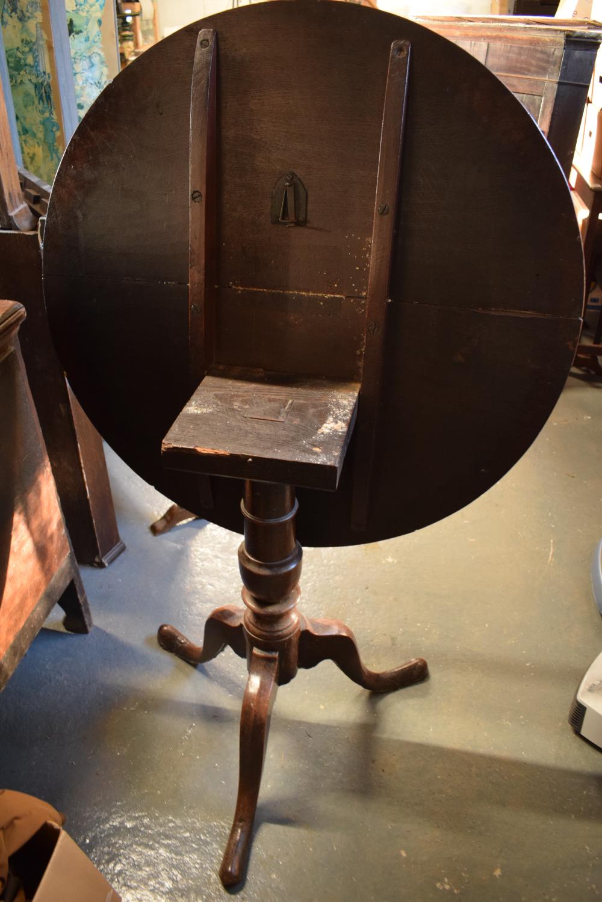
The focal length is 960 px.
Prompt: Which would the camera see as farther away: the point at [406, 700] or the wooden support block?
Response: the point at [406, 700]

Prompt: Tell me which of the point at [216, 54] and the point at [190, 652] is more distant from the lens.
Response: the point at [190, 652]

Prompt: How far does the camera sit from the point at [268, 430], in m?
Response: 1.22 m

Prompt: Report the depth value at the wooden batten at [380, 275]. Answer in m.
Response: 1.25 m

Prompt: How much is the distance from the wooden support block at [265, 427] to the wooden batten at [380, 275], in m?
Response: 0.25 m

